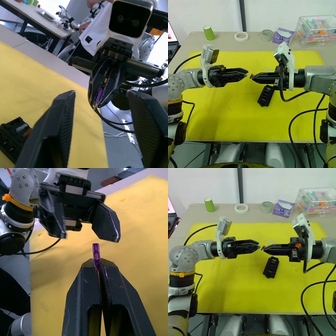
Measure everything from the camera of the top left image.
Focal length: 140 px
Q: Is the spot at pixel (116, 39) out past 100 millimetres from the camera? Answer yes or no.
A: yes
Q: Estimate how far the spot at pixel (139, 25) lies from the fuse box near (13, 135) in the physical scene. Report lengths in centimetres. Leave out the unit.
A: 22.1
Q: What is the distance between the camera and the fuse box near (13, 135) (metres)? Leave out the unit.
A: 0.201
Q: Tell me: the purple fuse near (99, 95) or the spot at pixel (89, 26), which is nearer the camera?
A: purple fuse near (99, 95)
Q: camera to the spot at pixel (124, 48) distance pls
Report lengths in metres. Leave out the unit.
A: 0.161
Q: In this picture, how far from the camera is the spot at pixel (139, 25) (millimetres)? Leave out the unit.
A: 145
